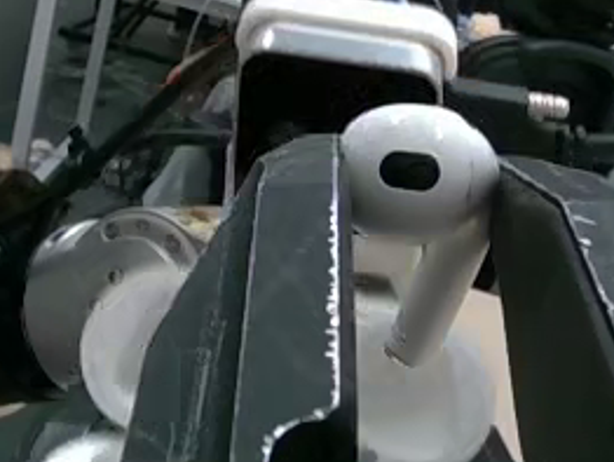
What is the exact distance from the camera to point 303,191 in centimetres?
8.1

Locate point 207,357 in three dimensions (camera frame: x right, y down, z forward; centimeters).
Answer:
(-0.7, 0.8, 6.5)

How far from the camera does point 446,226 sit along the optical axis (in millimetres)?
101

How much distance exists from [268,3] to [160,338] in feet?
0.423

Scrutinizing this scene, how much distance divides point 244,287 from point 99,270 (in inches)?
9.41

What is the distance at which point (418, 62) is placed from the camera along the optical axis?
17.6 centimetres

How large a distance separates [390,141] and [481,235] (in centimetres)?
1.6

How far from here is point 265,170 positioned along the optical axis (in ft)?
0.284

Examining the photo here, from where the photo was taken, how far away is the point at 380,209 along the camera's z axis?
10.0 centimetres

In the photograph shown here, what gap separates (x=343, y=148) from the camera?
9.9cm

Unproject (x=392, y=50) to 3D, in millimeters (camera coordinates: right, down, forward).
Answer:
(17, -35, 179)

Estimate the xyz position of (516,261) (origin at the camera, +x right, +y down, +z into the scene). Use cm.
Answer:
(2.0, 0.3, 9.0)

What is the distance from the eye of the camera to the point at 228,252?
0.074 metres

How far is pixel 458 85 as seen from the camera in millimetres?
188

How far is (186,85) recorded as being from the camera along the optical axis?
10.37 inches
